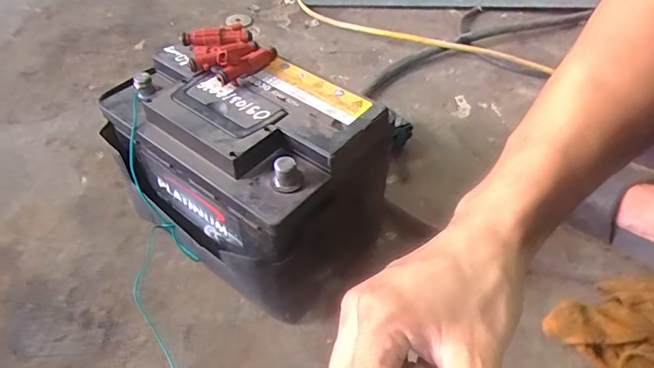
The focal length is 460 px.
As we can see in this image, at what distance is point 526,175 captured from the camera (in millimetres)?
261

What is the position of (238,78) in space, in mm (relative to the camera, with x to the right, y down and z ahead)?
(-84, -99, 432)

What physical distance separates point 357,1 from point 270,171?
66.7 cm

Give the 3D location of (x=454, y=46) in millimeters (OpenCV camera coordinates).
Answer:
(224, -243, 809)

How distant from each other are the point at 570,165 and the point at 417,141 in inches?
15.62

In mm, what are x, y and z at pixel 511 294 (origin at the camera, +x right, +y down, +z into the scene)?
(92, 55, 229)

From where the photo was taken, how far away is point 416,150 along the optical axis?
646 millimetres

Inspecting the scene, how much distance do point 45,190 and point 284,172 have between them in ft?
1.33

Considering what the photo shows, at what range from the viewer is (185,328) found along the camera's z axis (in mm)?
469

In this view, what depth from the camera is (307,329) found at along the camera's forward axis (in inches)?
18.38

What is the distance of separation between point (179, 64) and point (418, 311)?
14.07 inches

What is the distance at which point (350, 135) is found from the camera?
0.39 m

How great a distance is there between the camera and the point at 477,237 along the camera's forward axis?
9.53 inches

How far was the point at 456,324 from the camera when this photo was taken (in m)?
0.22

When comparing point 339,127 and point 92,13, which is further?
point 92,13

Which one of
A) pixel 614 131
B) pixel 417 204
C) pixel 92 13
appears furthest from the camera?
pixel 92 13

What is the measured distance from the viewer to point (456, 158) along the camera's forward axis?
642 millimetres

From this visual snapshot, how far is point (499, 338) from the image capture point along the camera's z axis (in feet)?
0.72

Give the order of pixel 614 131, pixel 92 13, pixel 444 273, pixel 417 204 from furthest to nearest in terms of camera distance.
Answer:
pixel 92 13, pixel 417 204, pixel 614 131, pixel 444 273

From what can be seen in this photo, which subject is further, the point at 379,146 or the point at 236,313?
the point at 236,313

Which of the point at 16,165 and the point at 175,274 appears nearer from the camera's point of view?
the point at 175,274

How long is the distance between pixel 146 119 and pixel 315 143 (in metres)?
0.17

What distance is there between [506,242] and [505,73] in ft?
2.04
